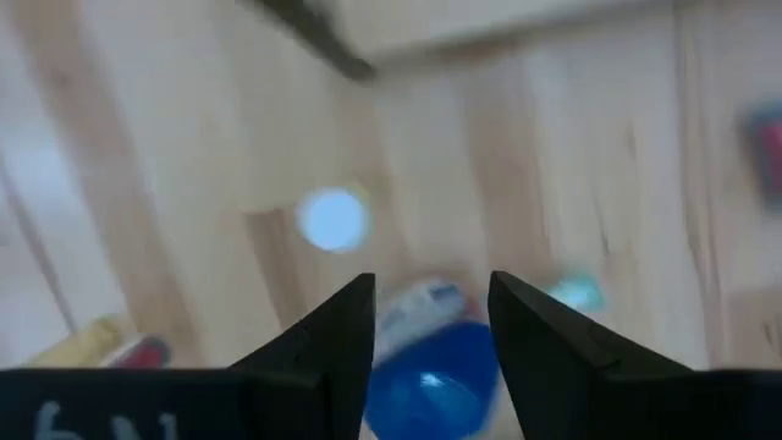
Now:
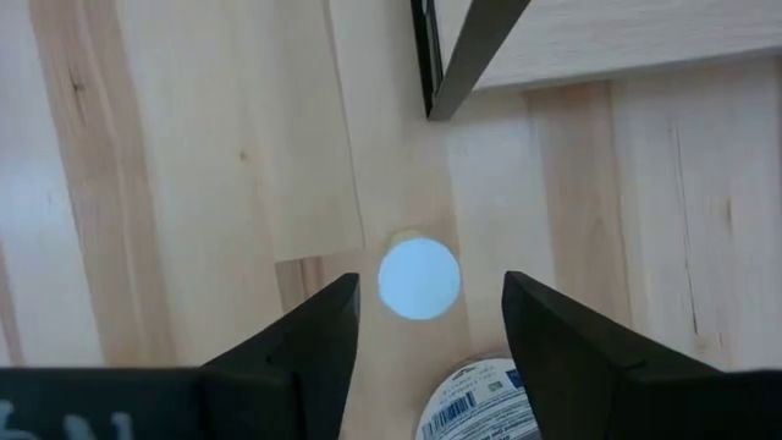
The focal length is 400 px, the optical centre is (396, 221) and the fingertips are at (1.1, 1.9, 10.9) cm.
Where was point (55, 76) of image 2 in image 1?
[42, 70]
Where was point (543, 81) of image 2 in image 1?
[447, 37]
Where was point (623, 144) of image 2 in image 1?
[532, 89]
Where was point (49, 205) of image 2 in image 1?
[56, 179]
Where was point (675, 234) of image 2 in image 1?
[583, 163]
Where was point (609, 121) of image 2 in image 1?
[518, 70]
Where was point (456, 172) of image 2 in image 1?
[385, 129]
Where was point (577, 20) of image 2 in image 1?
out of view
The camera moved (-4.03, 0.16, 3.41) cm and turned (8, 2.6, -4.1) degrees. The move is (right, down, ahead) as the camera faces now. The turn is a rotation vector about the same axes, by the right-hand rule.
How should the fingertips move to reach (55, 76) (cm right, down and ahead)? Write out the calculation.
In image 1: (42, 70)
Lens distortion: small
Without the rotation = (42, 70) rotated by (-8, -2.6, 4.1) degrees = (36, 101)
Shift in y = 101 − 76 = 25 px
Pixels from centre = 101 − 221 = -120 px
Depth = (focal length × move down − pixels from centre × move ahead) / shift = (400 × 0.16 − (-120) × 3.41) / 25 = (64 − (-409.2)) / 25 = 473.2 / 25 = 18.9 cm
Right of the camera ≈ -16.4 cm
Down from the camera ≈ -6.9 cm
Offset = (right, down, depth) − fingertips = (-16.4, -6.9, 18.9) − (1.1, 1.9, 10.9) = (-17.5, -8.8, 8.0) cm
Is that point where the fingertips would close? no
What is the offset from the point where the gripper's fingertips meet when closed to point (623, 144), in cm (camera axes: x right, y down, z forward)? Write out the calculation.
In image 1: (532, 89)
Lens distortion: small
Without the rotation = (532, 89) rotated by (-8, -2.6, 4.1) degrees = (515, 159)
Shift in x = 515 − 623 = -108 px
Pixels from centre = 515 − 396 = 119 px
Depth = (focal length × move right − pixels from centre × move ahead) / shift = (400 × (-4.03) − 119 × 3.41) / (-108) = (-1612 − 405.79) / (-108) = -2017.79 / (-108) = 18.7 cm
Right of the camera = (x − centre x) × depth / focal length = (623 − 396) × 18.7 / 400 = 10.6 cm
Down from the camera = (y − centre y) × depth / focal length = (144 − 221) × 18.7 / 400 = -3.6 cm
Offset = (right, down, depth) − fingertips = (10.6, -3.6, 18.7) − (1.1, 1.9, 10.9) = (9.5, -5.5, 7.8) cm
Is that point where the fingertips would close? no
